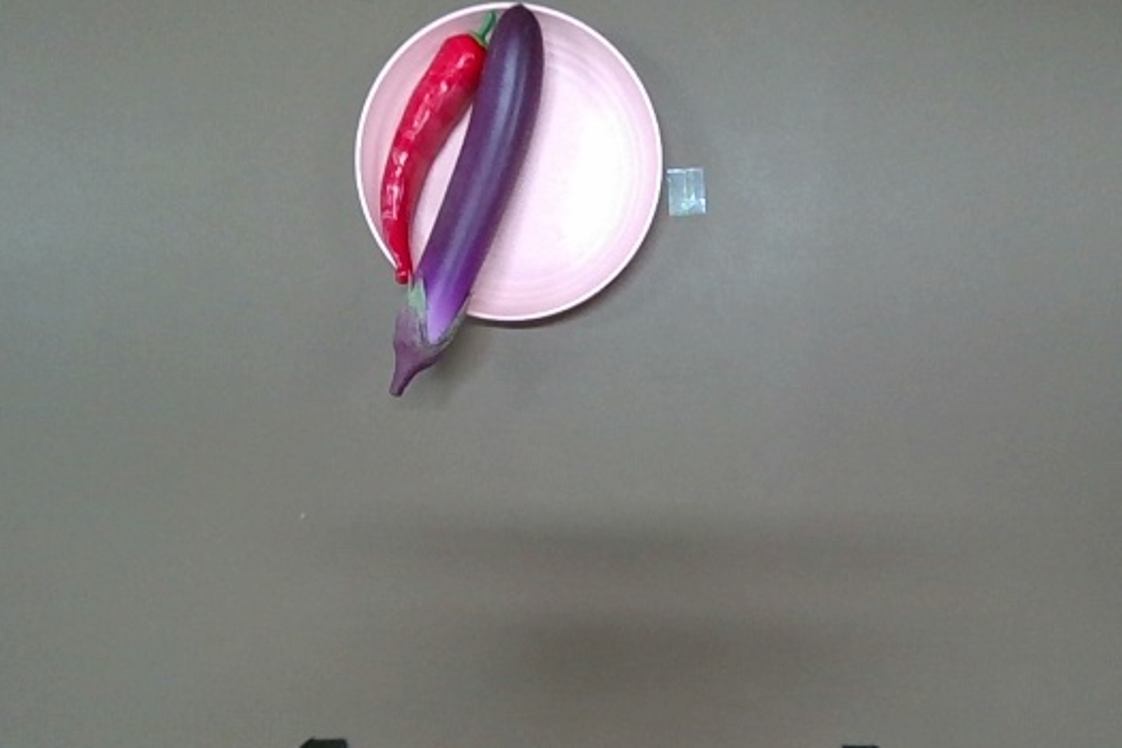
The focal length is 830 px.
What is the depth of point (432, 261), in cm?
50.9
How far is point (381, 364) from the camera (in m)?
0.574
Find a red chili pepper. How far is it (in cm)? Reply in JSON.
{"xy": [445, 86], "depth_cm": 51.8}
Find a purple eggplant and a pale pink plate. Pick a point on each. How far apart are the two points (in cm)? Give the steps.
Purple eggplant: at (494, 150), depth: about 50.9 cm
Pale pink plate: at (584, 204), depth: about 54.8 cm
Offset across the image: about 5.7 cm
Depth offset = 54.8 - 50.9 = 3.9 cm
Straight-line distance = sqrt(offset across the image^2 + depth offset^2) = sqrt(5.7^2 + 3.9^2) = 6.9 cm
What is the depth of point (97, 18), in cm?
55.3
